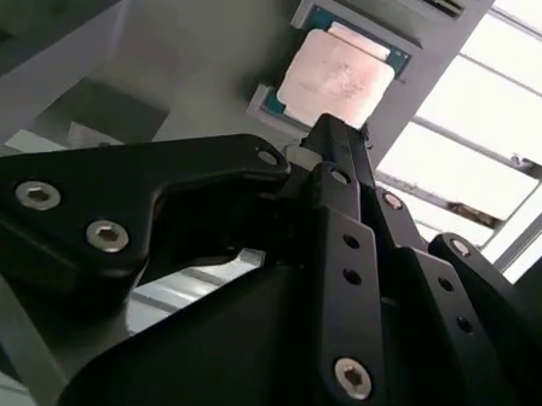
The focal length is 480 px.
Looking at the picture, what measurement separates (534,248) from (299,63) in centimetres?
18.4

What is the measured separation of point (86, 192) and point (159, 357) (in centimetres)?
3.0

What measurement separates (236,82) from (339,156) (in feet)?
0.35

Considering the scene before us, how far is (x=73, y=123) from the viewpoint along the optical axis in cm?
20.5

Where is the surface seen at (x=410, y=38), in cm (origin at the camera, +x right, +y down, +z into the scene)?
(6.2, -7.4, 20.6)

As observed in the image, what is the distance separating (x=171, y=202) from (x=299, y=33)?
0.14 metres

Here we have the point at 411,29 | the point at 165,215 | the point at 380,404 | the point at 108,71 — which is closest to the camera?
the point at 380,404

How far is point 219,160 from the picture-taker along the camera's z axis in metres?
0.10

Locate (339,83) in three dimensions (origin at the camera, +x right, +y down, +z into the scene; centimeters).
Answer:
(3.0, -5.3, 20.9)

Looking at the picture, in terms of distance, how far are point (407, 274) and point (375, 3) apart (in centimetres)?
14.6

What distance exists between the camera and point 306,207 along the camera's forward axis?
4.26 inches

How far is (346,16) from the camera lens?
194mm

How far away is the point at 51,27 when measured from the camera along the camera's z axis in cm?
16.8

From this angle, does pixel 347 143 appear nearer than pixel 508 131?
Yes

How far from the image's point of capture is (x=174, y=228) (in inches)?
3.99

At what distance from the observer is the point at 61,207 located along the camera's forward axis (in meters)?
0.07

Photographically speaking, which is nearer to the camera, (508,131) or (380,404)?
(380,404)

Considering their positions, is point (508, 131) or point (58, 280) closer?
point (58, 280)

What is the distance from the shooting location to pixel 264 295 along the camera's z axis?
3.21 inches

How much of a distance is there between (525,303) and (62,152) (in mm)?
100

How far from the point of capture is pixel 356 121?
219 millimetres

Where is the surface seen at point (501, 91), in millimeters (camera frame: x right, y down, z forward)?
(113, -55, 224)

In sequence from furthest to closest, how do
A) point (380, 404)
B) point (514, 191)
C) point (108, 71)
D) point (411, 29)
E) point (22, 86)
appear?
point (514, 191), point (108, 71), point (411, 29), point (22, 86), point (380, 404)
